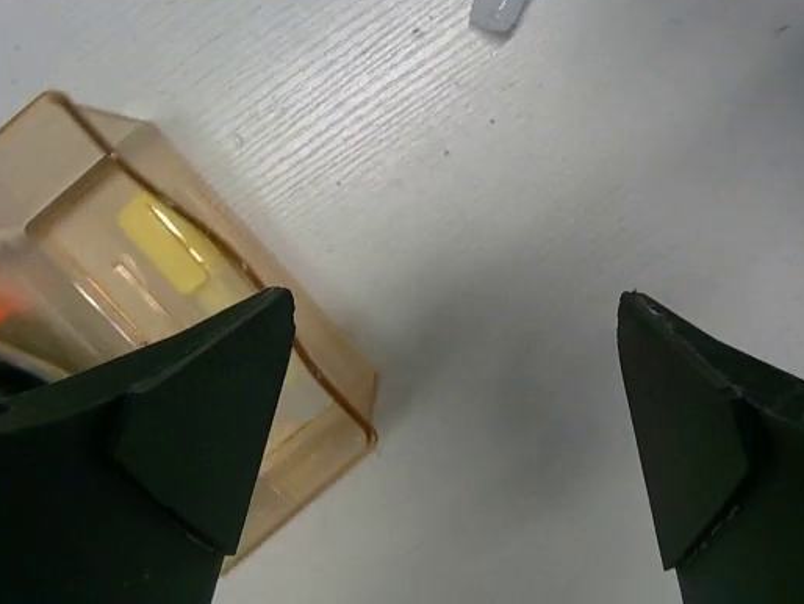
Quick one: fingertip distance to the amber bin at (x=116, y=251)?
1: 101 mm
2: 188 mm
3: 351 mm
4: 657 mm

2: 188 mm

